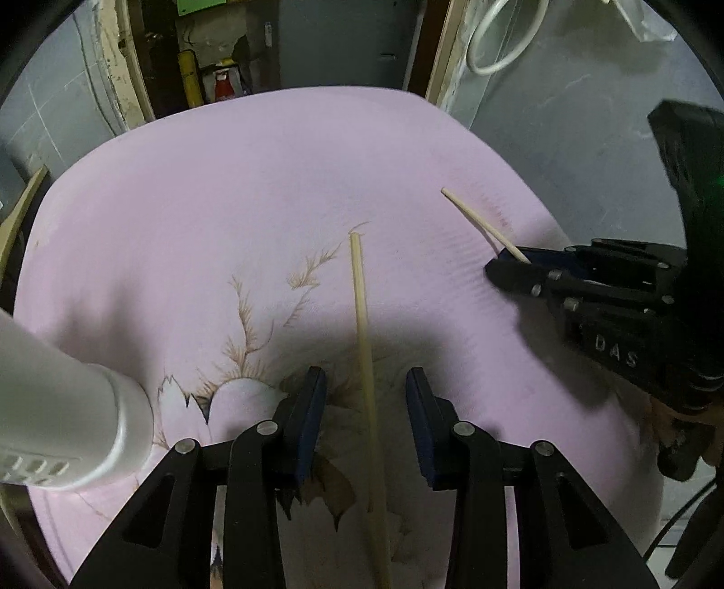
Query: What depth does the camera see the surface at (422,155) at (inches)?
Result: Roughly 7.4 in.
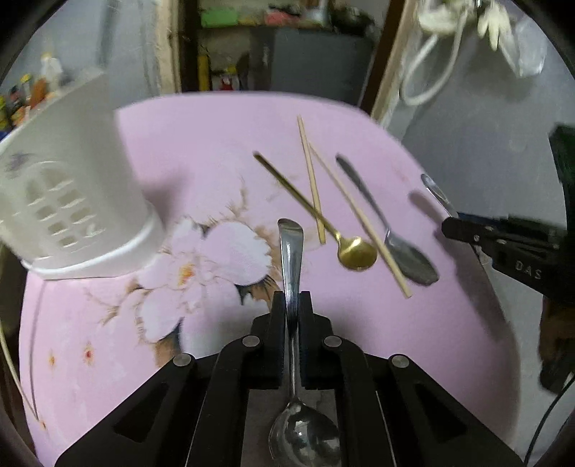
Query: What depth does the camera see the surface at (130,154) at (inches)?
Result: Roughly 7.4 in.
